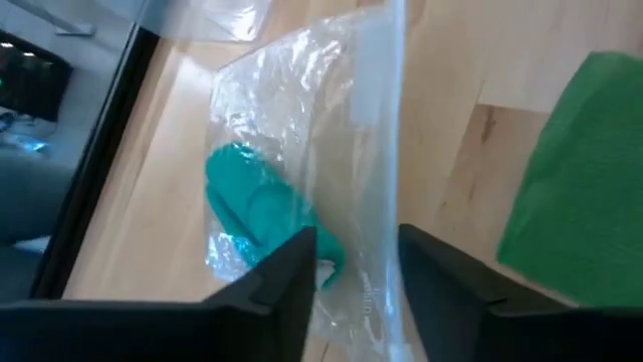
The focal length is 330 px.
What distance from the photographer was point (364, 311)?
6.61 inches

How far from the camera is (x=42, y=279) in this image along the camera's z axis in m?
0.321

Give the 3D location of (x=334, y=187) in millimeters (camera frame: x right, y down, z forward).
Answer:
(6, 2, 188)

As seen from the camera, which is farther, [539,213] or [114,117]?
[114,117]

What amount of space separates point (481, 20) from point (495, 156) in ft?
0.248

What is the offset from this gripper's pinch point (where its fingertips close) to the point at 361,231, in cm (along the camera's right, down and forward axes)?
(1.0, 0.7, 6.7)

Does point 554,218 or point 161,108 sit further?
point 161,108

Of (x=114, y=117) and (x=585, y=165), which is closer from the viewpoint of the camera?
(x=585, y=165)

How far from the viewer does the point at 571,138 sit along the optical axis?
142mm

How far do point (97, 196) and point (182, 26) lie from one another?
0.627 ft

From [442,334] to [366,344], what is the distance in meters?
0.103

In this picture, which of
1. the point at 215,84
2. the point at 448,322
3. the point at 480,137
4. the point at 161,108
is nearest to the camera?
the point at 448,322

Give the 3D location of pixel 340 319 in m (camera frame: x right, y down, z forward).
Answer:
(0.009, 0.072, 0.172)

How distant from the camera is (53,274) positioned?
32.3 cm

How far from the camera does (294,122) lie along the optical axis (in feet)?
0.683

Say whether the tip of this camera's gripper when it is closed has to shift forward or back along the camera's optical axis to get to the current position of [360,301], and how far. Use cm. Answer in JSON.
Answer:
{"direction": "forward", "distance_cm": 6.0}

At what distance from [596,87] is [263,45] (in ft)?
0.679

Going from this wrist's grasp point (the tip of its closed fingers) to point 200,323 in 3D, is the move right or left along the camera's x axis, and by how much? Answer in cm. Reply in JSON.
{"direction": "left", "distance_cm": 2.3}

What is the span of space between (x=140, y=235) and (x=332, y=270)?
20.2cm

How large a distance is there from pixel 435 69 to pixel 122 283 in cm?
30.1

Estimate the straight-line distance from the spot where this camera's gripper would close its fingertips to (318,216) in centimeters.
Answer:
7.9

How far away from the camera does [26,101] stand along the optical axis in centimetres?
231.7

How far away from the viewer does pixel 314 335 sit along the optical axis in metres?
0.183

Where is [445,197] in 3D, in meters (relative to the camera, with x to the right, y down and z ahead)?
(0.062, 0.007, 0.164)

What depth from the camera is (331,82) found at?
20.1cm

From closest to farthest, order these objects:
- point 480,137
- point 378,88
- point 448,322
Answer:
point 448,322, point 480,137, point 378,88

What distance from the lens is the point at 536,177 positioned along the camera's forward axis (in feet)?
0.478
